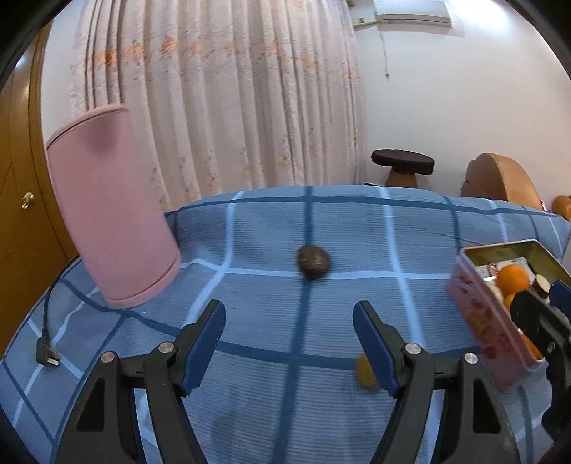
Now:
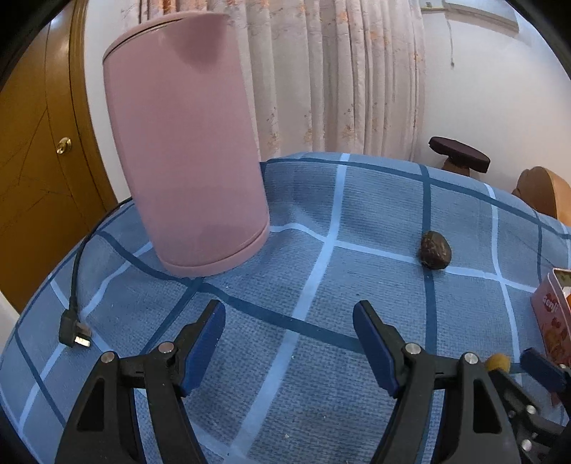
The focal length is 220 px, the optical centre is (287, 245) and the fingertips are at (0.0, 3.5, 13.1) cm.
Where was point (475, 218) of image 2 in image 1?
[363, 222]
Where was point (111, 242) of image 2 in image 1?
[70, 287]
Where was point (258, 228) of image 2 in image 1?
[167, 266]
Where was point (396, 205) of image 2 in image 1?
[279, 228]
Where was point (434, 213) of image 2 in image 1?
[316, 228]
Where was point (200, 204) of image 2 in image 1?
[118, 254]
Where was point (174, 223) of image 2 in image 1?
[104, 269]
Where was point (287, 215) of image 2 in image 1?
[194, 252]
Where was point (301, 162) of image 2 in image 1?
[201, 207]
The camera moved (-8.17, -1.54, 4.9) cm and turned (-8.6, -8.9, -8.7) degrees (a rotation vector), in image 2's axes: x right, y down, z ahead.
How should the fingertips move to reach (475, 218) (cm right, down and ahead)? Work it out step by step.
Same point in image 1: (363, 222)
Lens distortion: too large to triangulate
Estimated depth: about 18.7 cm
Right of the camera: about 22.2 cm
Down from the camera: about -3.3 cm
From the fingertips = (right, down, depth) - fingertips = (22.2, -3.3, 18.7) - (0.0, 3.5, 13.1) = (22.2, -6.8, 5.6) cm
Would closing now pinch that exact spot? no
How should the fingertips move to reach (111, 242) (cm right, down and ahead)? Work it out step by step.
Same point in image 1: (70, 287)
Lens distortion: too large to triangulate
Estimated depth: about 21.5 cm
Right of the camera: about -22.6 cm
Down from the camera: about -0.4 cm
From the fingertips = (right, down, depth) - fingertips = (-22.6, -0.4, 21.5) - (0.0, 3.5, 13.1) = (-22.6, -3.9, 8.4) cm
Would closing now pinch that exact spot? no
